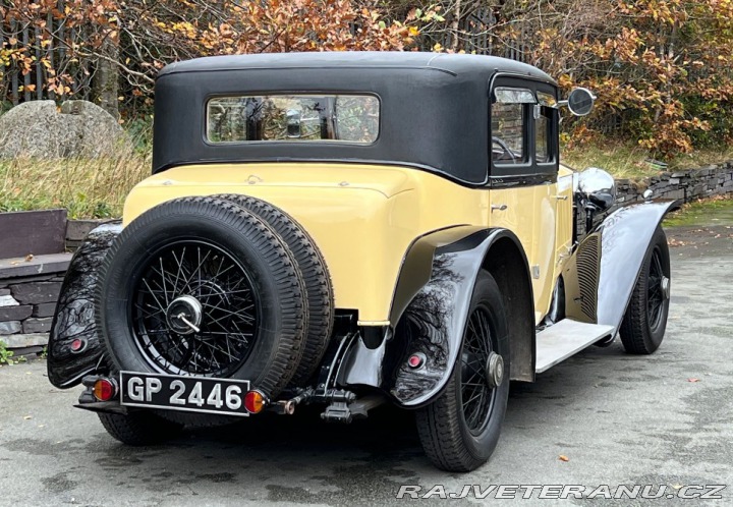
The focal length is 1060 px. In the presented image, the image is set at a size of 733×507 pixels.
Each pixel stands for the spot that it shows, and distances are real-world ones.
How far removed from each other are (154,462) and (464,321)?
60.8 inches

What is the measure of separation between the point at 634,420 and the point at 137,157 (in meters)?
5.56

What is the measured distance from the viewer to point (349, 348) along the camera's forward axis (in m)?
4.19

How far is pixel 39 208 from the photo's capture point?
7395 millimetres

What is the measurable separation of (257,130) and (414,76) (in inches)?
32.2

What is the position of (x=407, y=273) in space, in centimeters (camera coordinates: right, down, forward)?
(17, 8, 428)

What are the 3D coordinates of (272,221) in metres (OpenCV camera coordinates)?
(-0.36, -0.12, 4.02)

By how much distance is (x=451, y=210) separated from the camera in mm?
4805

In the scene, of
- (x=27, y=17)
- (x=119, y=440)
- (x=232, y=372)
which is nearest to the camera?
(x=232, y=372)

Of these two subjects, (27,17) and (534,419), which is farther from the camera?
(27,17)

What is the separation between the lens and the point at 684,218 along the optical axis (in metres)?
14.8

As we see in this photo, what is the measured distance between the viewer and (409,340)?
4191 millimetres

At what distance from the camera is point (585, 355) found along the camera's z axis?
689 cm

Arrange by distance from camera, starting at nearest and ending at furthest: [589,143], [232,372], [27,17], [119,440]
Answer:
[232,372] < [119,440] < [27,17] < [589,143]

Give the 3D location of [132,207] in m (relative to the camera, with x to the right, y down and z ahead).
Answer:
(-1.02, -0.20, 4.62)

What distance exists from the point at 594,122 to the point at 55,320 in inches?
542

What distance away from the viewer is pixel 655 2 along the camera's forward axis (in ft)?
47.3

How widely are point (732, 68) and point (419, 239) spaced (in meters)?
14.5

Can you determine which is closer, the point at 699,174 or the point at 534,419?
the point at 534,419

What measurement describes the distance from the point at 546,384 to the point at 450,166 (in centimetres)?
184

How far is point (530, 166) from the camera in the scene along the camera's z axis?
5.60 m

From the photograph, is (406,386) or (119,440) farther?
(119,440)

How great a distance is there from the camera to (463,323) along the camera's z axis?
13.8 feet
